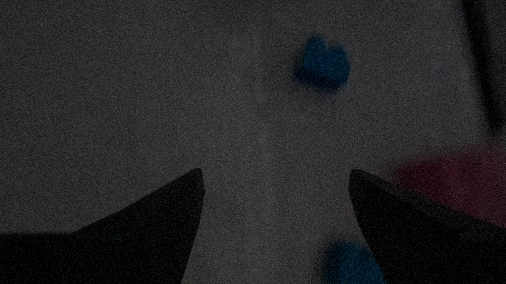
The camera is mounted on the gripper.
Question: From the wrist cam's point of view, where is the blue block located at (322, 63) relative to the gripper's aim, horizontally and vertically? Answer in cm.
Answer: 7.5 centimetres to the right, 3.6 centimetres up.

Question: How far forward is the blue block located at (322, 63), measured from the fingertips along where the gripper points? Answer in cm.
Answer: 23.6 centimetres.

